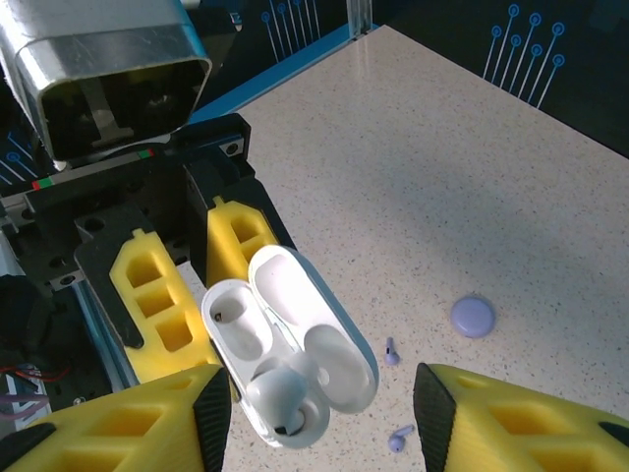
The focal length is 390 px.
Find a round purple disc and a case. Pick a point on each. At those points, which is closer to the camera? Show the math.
Round purple disc: pixel (473, 315), depth ≈ 44.9 cm
Case: pixel (273, 317), depth ≈ 13.1 cm
Compare the depths: 13.1 < 44.9
Closer: case
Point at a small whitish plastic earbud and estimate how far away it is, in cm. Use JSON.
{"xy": [391, 358], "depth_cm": 44.9}
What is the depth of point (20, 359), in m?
0.430
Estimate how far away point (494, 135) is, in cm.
60.8
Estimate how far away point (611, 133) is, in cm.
55.1
